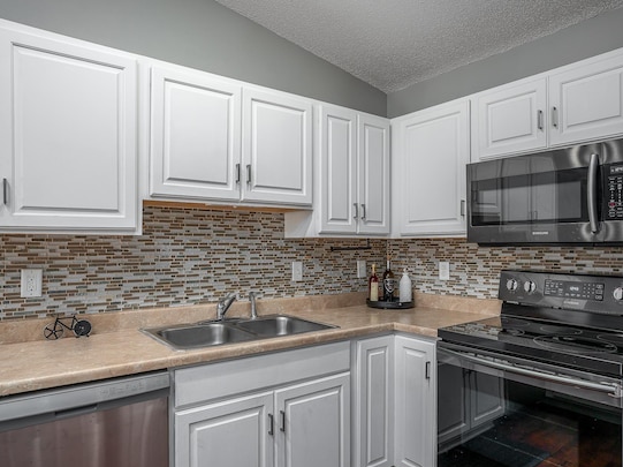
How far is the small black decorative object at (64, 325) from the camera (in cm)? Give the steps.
Edge pixels: (43, 329), (92, 325)
Physical span ≈ 20.9 cm
Apparent span = sqrt((92 - 43)^2 + (329 - 325)^2) = 49 px
Focal length ≈ 440 px
Depth = focal length * physical span / apparent span = 440 * 20.9 / 49 = 187.7 cm
